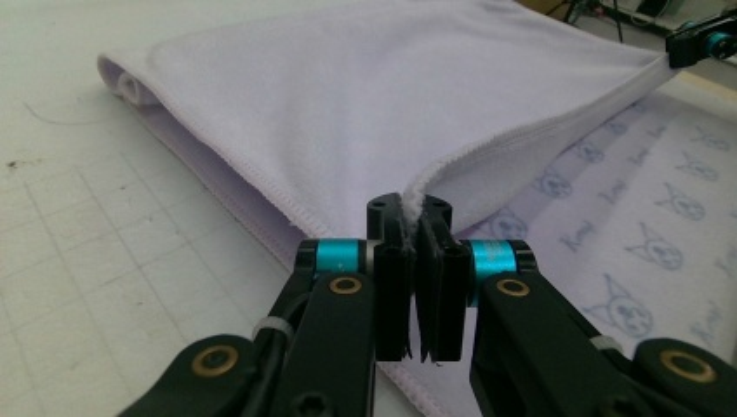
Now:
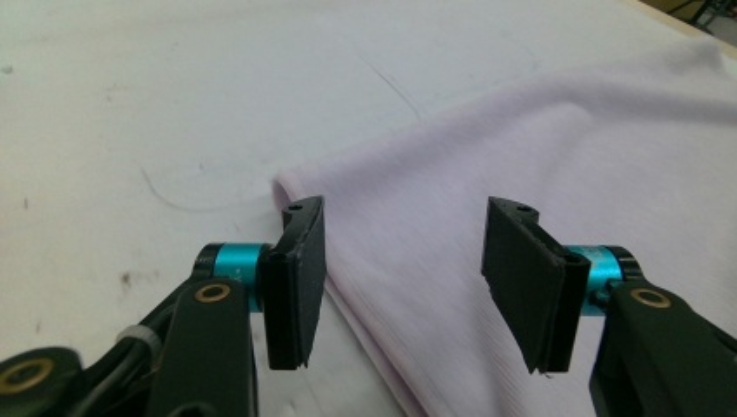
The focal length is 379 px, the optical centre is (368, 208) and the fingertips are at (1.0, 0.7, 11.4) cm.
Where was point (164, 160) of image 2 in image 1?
[44, 96]
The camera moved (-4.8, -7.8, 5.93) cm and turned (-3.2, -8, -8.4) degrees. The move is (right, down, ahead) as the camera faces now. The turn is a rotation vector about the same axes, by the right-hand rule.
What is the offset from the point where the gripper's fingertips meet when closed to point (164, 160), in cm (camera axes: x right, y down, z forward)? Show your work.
Same point in image 1: (44, 96)
Lens distortion: small
Without the rotation = (44, 96) rotated by (3.2, 8, 8.4) degrees = (140, 46)
Parallax in y = 46 - 160 = -114 px
Pixels from centre = 46 - 208 = -162 px
Depth = (focal length * move down - pixels from centre * move ahead) / parallax = (379 * (-7.8) - (-162) * 5.93) / (-114) = (-2956.2 - (-960.66)) / (-114) = -1995.54 / (-114) = 17.5 cm
Right of the camera = (x - centre x) * depth / focal length = (164 - 368) * 17.5 / 379 = -9.4 cm
Down from the camera = (y - centre y) * depth / focal length = (160 - 208) * 17.5 / 379 = -2.2 cm
Offset = (right, down, depth) - fingertips = (-9.4, -2.2, 17.5) - (1.0, 0.7, 11.4) = (-10.4, -2.9, 6.1) cm
Would closing now pinch that exact spot? no
